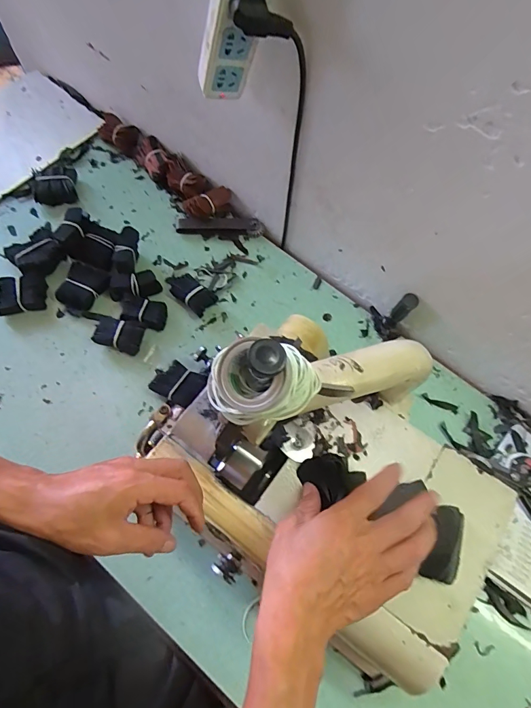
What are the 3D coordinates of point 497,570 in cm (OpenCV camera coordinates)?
(29.7, 27.8, 52.1)

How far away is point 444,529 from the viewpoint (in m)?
0.393

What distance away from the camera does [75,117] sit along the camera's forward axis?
29.63 inches

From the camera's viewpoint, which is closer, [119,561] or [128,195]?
[119,561]

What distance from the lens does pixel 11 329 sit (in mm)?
589

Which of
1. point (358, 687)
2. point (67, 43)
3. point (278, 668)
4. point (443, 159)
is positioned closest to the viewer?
point (278, 668)

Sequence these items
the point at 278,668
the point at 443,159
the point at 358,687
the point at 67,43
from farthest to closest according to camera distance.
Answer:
the point at 67,43 > the point at 358,687 > the point at 443,159 > the point at 278,668

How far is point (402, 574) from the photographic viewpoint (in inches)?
12.96

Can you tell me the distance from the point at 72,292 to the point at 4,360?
0.141m

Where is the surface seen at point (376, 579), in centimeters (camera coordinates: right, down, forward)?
(8.8, 18.0, 32.0)

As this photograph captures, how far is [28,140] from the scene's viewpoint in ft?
2.365

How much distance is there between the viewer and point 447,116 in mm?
384

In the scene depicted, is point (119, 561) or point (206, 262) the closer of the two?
point (119, 561)

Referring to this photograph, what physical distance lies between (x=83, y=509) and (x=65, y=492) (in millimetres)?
20

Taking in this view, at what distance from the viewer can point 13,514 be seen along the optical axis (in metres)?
0.288

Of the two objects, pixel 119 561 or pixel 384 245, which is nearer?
pixel 119 561

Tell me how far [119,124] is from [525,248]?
66.6cm

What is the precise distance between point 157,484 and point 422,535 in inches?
8.83

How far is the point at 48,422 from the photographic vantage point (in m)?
0.545

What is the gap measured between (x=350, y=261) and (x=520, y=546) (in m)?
0.461

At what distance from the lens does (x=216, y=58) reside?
1.402ft

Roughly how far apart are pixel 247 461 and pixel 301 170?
0.403 m

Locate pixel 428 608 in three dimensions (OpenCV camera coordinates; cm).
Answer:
(15.4, 24.2, 38.2)
